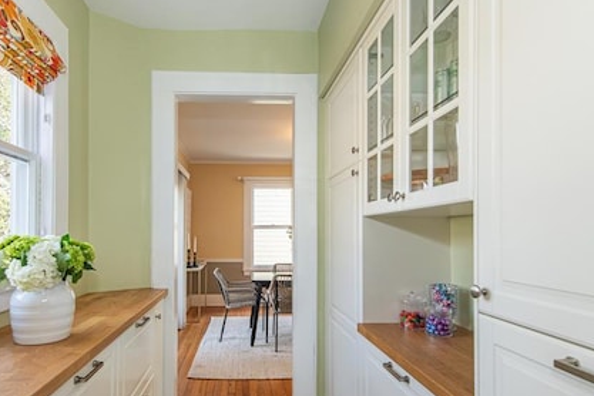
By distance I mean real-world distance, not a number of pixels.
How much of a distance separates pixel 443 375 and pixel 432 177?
569mm

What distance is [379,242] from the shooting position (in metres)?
1.59

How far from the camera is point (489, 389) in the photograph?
2.60 feet

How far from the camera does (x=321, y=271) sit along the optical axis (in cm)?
226

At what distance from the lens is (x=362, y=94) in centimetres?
170

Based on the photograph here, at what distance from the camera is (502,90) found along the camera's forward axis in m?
0.83

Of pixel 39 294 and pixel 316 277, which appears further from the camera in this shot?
pixel 316 277

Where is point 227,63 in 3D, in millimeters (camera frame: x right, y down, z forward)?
(-482, -875, 2337)

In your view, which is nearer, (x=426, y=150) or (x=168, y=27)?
(x=426, y=150)

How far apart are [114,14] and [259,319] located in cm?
396

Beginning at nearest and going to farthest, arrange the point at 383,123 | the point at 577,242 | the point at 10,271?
the point at 577,242
the point at 10,271
the point at 383,123

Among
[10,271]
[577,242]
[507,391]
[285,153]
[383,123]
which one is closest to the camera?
[577,242]

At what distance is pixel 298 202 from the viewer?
2.29 meters

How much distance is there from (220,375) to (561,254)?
9.66 ft

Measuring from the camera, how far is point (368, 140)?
163cm

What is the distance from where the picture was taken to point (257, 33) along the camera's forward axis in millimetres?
2387

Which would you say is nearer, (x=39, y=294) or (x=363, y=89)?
(x=39, y=294)

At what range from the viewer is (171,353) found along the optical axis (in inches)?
81.8

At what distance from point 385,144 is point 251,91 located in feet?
3.94

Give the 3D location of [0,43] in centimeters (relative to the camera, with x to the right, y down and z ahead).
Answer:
(-113, -58, 123)

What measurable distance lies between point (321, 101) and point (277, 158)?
374 cm

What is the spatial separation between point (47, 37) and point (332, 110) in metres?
1.53

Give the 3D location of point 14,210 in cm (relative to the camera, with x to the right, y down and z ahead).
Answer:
(-132, 6, 146)
